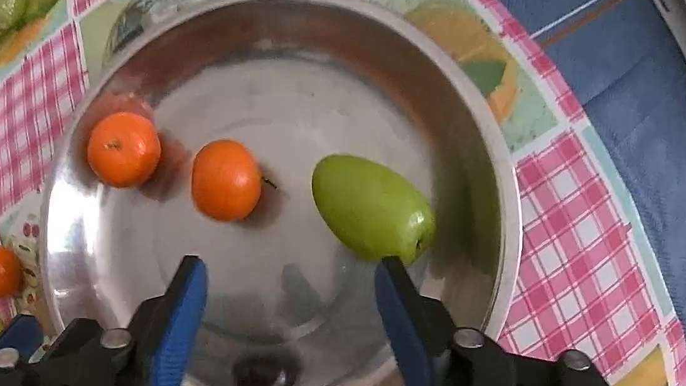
As far as I can tell, the green fruit at (375, 212) is 14.1 cm from the camera.
The maximum extent of the green fruit at (375, 212) is roughly 5.5 cm.
From the image, the width of the green fruit at (375, 212) is estimated at 3.5 cm.
The depth of the metal bowl at (302, 75) is 19.6 cm.
